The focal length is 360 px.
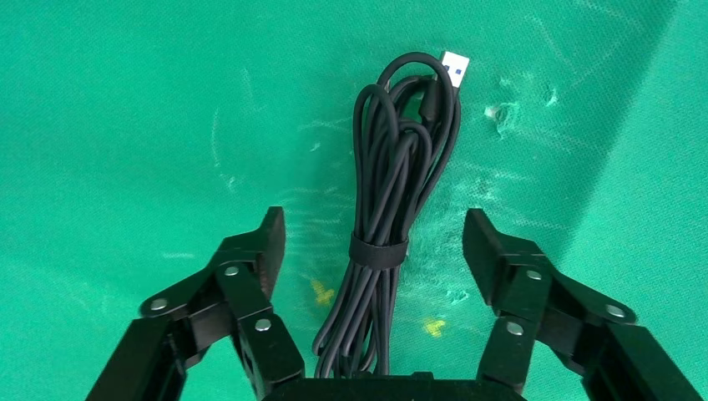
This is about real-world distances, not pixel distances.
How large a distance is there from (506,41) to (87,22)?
0.657 ft

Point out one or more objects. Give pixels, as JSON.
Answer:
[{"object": "cable", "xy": [392, 166]}]

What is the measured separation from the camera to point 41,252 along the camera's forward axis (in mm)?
215

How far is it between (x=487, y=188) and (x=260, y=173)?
11.3cm

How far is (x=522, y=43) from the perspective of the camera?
0.517ft

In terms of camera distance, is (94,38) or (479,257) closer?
(479,257)

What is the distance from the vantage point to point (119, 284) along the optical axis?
0.702 ft

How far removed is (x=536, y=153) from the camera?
0.17m

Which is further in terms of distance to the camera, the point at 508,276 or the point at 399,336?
the point at 399,336

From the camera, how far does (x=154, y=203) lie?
0.649 feet

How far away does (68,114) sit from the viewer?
0.19m

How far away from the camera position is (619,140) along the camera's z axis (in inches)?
6.41

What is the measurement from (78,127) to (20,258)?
0.10 meters

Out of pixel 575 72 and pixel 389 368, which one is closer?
pixel 575 72

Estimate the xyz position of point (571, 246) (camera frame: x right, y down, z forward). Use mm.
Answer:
(107, 20, 177)

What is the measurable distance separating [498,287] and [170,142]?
170 mm

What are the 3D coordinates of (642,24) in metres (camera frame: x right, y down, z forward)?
(0.120, -0.075, 0.151)

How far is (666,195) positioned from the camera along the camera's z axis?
166 millimetres
